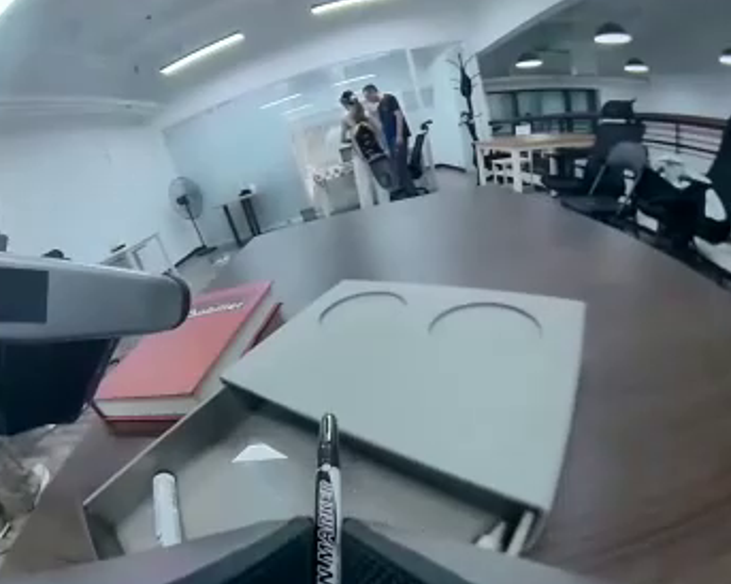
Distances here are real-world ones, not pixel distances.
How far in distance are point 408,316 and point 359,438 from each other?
125 millimetres

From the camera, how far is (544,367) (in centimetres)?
17.9

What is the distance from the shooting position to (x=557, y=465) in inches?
4.70

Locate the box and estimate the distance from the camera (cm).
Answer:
[246,433], 23.0 cm

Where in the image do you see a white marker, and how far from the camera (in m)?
(169, 506), 0.159 m

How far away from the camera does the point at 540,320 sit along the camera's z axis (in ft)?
0.728

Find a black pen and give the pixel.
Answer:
(325, 529)

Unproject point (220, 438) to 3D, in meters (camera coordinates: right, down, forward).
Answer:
(-0.120, 0.118, 0.229)

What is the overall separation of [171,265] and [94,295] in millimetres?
5104

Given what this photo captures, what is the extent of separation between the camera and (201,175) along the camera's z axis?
5.091m

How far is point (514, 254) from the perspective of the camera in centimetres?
48.2

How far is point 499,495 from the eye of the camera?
0.380ft

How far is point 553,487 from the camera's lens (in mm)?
111

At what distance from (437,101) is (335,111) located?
183.3 centimetres

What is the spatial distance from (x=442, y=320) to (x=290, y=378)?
124 millimetres

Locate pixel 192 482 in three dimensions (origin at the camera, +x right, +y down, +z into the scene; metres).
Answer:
(-0.129, 0.139, 0.191)

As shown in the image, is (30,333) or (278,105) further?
(278,105)

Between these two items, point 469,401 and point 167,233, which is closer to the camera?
point 469,401

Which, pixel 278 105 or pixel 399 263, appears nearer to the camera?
pixel 399 263

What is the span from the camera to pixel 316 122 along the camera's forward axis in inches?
190.61
